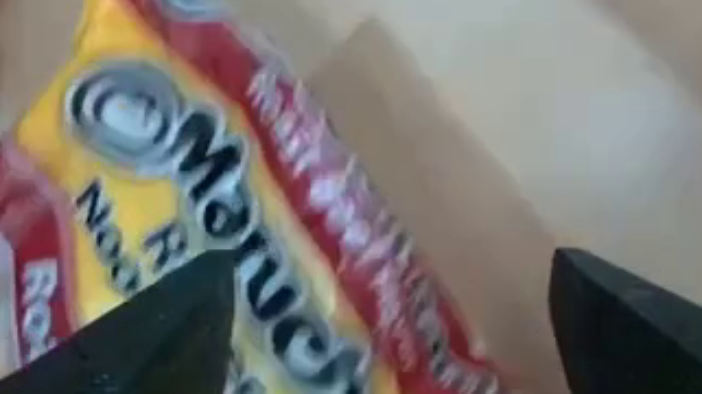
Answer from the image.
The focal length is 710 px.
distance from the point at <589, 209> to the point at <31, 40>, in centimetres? 14.6
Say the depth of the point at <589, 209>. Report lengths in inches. 4.6
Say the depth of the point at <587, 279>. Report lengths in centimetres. 9.7
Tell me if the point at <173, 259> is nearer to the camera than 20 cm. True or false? true
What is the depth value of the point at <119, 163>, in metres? 0.123
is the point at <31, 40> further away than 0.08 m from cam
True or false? true
